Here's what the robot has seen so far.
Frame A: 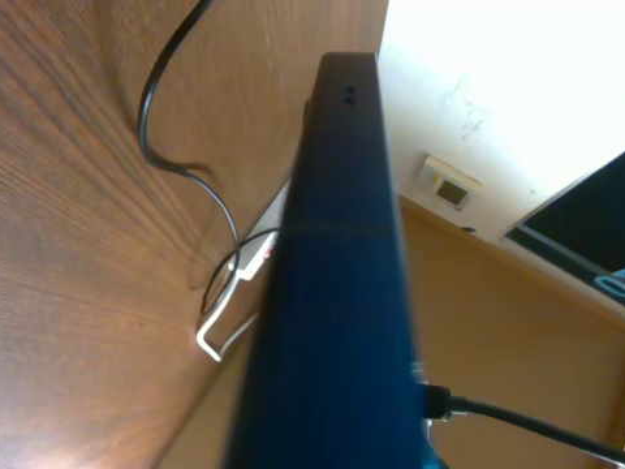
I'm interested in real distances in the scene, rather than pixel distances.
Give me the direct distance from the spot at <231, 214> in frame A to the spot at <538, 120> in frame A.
441 millimetres

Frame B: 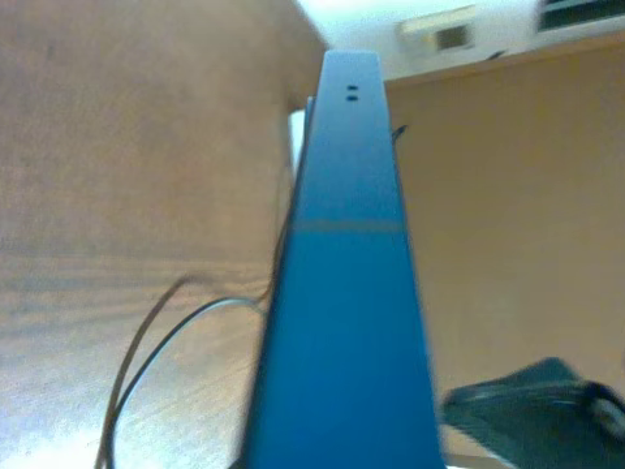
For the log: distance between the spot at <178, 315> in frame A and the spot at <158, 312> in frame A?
54 millimetres

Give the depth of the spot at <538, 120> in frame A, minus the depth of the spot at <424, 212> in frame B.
-327 millimetres

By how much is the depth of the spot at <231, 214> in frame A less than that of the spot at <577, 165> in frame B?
301 millimetres

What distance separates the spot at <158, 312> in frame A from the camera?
447 millimetres

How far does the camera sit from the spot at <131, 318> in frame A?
402 millimetres

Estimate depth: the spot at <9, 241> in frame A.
233 millimetres

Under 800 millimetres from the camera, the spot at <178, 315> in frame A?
yes

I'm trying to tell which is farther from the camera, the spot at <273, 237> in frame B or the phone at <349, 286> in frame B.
the spot at <273, 237> in frame B

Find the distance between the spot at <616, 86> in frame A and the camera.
456 millimetres

